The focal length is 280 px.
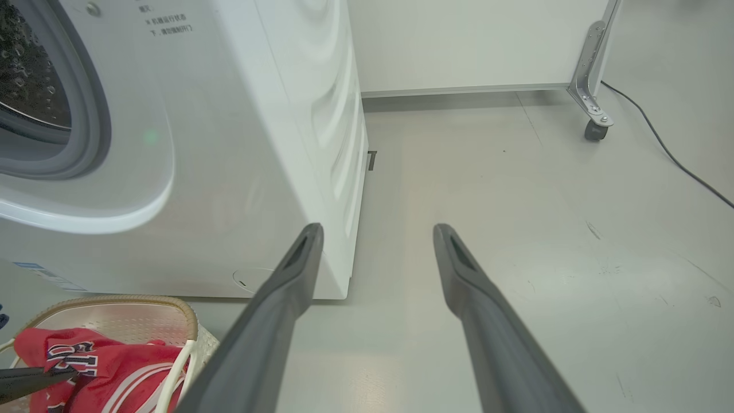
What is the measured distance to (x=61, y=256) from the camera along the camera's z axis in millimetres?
442

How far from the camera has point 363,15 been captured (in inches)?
28.38

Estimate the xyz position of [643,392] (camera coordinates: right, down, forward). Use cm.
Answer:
(41.4, 24.8, 38.3)

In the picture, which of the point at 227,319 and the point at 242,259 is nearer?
the point at 242,259

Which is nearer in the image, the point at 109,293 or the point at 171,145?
the point at 171,145

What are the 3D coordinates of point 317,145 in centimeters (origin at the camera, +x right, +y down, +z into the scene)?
(-6.0, -10.5, 37.0)

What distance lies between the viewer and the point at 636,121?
0.77 m

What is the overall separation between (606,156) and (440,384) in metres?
0.71

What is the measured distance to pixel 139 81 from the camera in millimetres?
229

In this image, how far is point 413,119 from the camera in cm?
90.5

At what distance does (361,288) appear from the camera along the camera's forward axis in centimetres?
54.8

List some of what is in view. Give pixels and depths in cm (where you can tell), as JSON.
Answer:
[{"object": "black cable", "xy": [665, 149]}, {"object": "caster wheel", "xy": [593, 130], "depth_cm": 71.8}]

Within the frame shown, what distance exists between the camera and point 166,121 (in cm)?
24.1

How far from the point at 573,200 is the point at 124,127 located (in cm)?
79.8

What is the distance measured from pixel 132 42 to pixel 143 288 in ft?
1.52

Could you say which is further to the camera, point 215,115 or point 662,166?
point 662,166

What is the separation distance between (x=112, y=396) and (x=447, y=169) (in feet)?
2.54

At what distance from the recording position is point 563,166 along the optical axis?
0.70 metres
